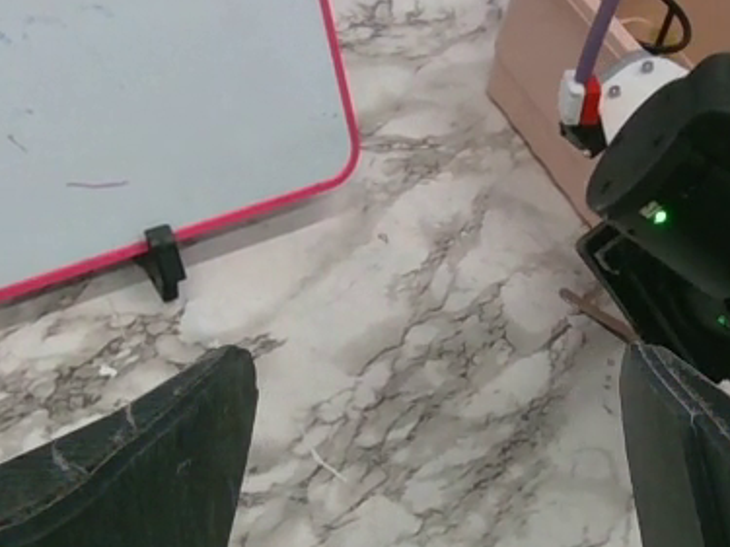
How far off is the spot at pixel (127, 294) from whoever took this picture, in metres? Around 0.480m
Estimate the true distance between the spot at pixel (197, 497) and the spot at pixel (127, 294). In metres, please. Around 0.377m
How much further away from here is the spot at pixel (193, 22) than the spot at pixel (707, 429), in metres? Around 0.360m
